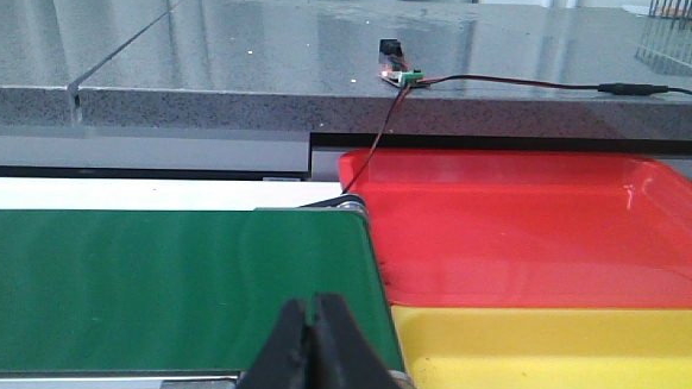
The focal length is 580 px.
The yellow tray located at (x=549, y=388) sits 28.6 centimeters from the gripper's fingertips.
